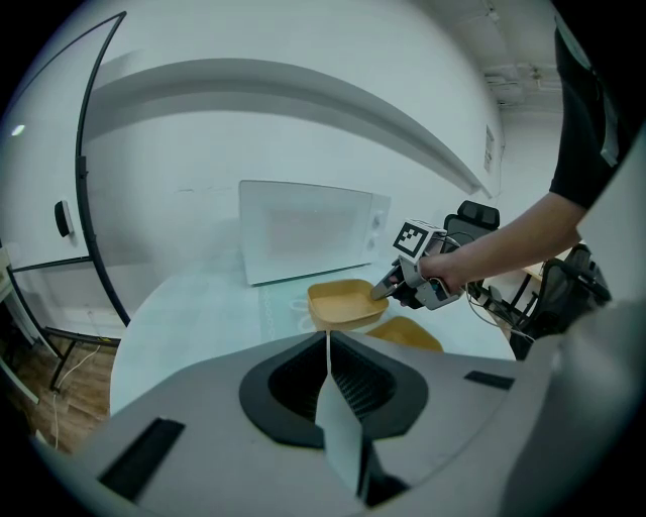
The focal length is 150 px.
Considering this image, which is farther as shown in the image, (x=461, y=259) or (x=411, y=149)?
(x=411, y=149)

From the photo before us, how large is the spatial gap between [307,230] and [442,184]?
1429mm

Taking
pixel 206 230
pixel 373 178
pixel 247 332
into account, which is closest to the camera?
pixel 247 332

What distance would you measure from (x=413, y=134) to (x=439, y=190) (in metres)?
0.595

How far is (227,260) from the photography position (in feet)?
1.576

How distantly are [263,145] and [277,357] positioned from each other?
0.753 meters

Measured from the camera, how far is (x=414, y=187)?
3.154ft

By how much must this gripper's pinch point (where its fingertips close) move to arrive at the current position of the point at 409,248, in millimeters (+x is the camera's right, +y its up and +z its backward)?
(138, 68, -133)

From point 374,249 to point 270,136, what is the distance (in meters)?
0.647

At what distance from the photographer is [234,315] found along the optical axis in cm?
27.8

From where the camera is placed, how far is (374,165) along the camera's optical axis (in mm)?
779

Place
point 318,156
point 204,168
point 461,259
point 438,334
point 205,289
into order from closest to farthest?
point 461,259 → point 438,334 → point 205,289 → point 204,168 → point 318,156

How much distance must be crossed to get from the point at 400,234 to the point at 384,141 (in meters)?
0.820

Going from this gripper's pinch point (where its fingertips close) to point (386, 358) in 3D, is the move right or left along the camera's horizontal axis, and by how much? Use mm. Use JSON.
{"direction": "right", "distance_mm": 22}

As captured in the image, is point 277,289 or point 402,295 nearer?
point 402,295

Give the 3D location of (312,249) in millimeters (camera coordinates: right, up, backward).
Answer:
(-32, 19, -402)

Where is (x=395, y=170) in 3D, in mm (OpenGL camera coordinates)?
(450, 555, -842)

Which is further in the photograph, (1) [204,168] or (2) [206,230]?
(2) [206,230]

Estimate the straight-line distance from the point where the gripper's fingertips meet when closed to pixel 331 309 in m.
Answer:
0.233

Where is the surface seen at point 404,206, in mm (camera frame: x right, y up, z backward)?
(572, 364, -990)

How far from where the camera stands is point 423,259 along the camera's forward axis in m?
0.237

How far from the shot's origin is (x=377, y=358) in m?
0.063

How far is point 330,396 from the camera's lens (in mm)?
168

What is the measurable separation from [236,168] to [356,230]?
56.5 cm

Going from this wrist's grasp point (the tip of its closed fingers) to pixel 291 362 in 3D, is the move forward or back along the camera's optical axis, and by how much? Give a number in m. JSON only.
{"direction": "back", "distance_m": 0.046}

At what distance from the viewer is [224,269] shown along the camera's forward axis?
0.427 metres

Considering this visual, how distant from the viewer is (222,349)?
204 mm
